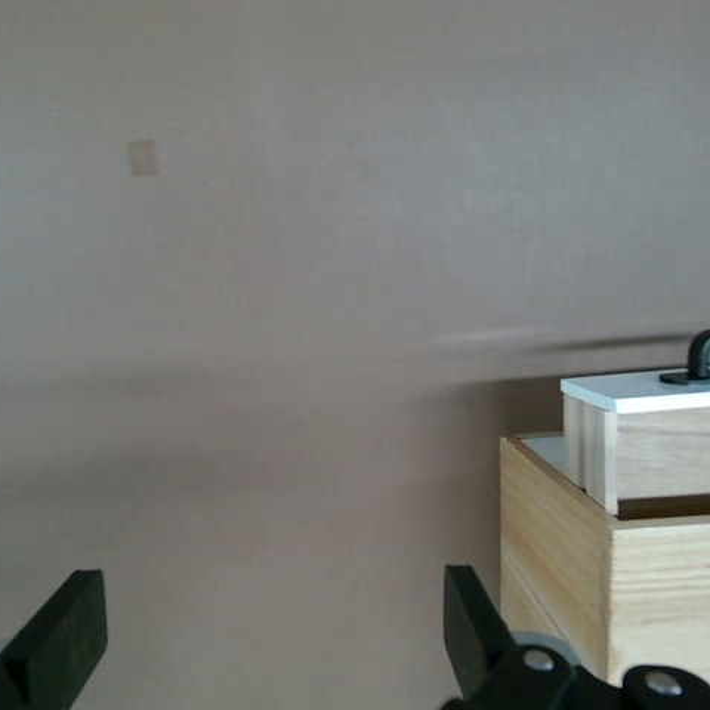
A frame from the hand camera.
Prompt: Tool tip moves 38 centimetres along its heading. Still short of the handle afterwards?
Response: nope

Prompt: In the wrist cam view, is the handle up or down from where the gripper points, and by how much, in centimeters? Leave out the unit. Count up as positive.
Response: 3.5

Prompt: Compared with the jaws, is the handle on the left or the right?
Response: right

